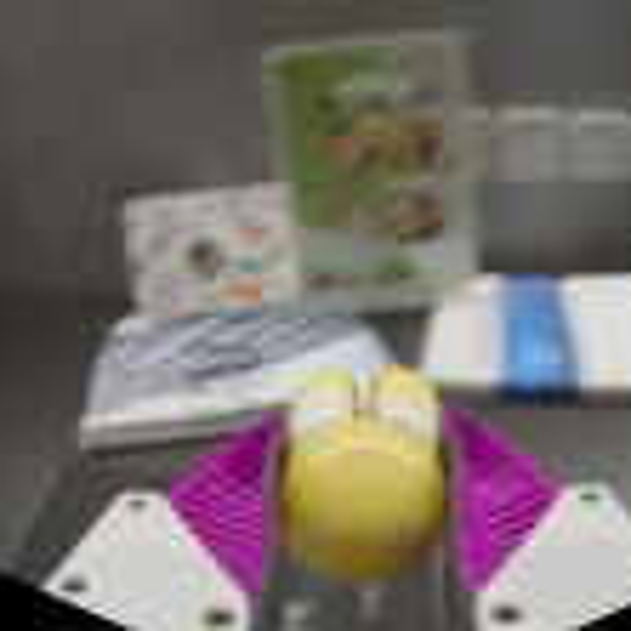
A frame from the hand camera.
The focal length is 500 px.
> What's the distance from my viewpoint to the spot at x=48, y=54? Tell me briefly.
Its depth is about 55.0 centimetres.
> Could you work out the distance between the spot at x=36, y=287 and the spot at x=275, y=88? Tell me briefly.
I'd say 51.5 centimetres.
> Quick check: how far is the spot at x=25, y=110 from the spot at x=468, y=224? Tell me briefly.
Roughly 63.3 centimetres.
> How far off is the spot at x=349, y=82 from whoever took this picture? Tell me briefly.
47.9 centimetres or so.
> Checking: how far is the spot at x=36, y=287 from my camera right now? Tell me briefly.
Estimated at 72.0 centimetres.
